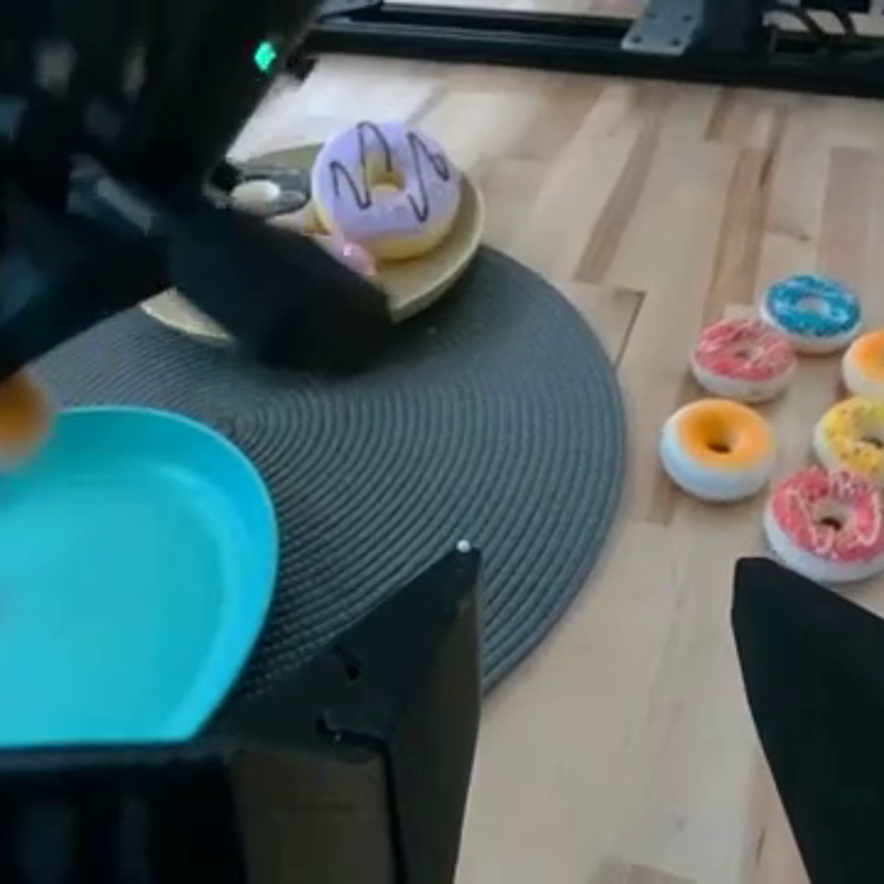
Would a person facing the camera need to reach to their left to get the blue donut at pixel [811, 305]? Answer: yes
Suppose a grasp at the current spot misses the blue donut at pixel [811, 305]. Seen from the camera, which side of the empty grasp is the blue donut at pixel [811, 305] on, left or right? Answer: right
Suppose a robot must pull the red donut at pixel [745, 359], not push it, so it ends up further off-centre in the image. Which side of the red donut at pixel [745, 359] should the gripper hold, right or left? Answer: right
